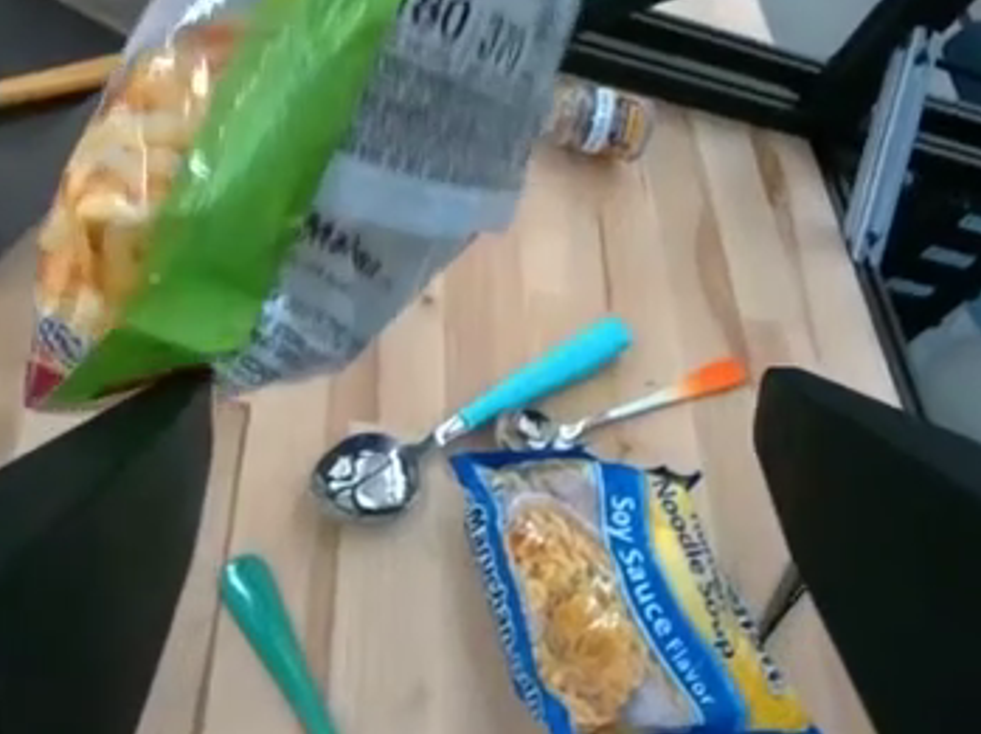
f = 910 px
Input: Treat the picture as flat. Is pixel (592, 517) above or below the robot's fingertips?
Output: below
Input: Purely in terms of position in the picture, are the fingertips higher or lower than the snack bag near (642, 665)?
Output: higher
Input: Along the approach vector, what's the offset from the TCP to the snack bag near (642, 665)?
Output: 15.7 cm
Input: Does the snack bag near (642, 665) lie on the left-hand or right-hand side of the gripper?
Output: right
